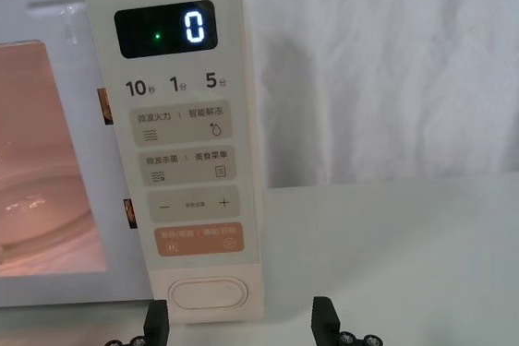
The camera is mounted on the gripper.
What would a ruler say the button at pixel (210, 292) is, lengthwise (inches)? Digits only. 2
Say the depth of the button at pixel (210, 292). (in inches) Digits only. 10
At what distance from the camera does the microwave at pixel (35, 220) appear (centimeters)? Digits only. 38
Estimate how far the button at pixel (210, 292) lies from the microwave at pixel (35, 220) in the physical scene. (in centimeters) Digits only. 23
